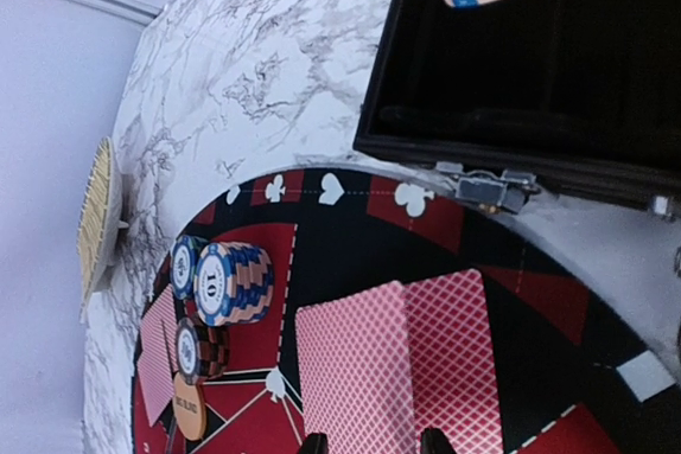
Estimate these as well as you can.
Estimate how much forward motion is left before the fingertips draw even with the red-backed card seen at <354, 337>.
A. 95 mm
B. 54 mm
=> B
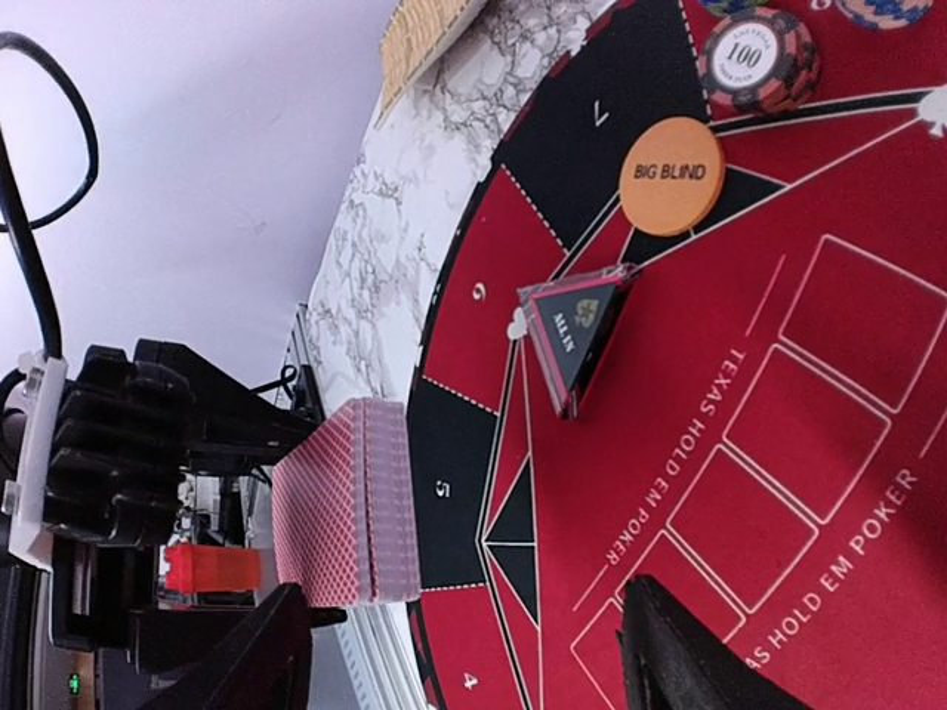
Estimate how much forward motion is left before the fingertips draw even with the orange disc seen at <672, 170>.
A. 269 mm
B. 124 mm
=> B
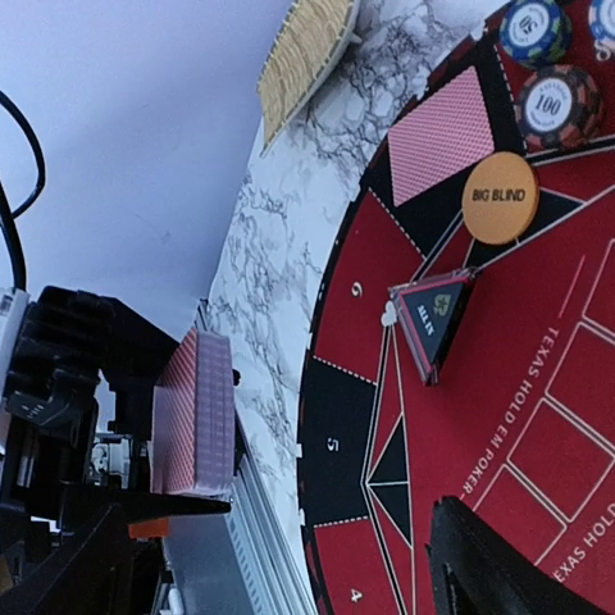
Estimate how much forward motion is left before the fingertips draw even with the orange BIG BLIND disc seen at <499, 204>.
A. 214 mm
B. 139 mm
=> B
